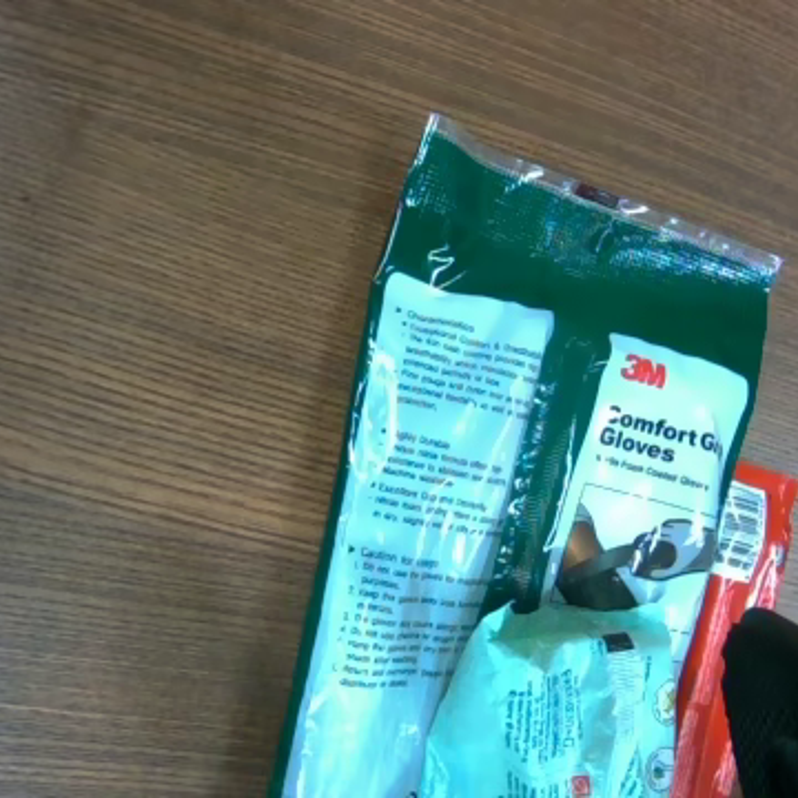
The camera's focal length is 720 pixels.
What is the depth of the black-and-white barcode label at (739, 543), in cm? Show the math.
Physical span: about 3.2 cm
Edge pixels: (734, 580), (749, 486)
Span in the image = sqrt((749 - 734)^2 + (580 - 486)^2) = 95 px
Depth = focal length * physical span / span in the image = 720 * 3.2 / 95 = 24.3 cm
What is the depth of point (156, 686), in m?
0.199
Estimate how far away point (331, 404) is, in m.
0.211
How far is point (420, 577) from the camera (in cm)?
20.2
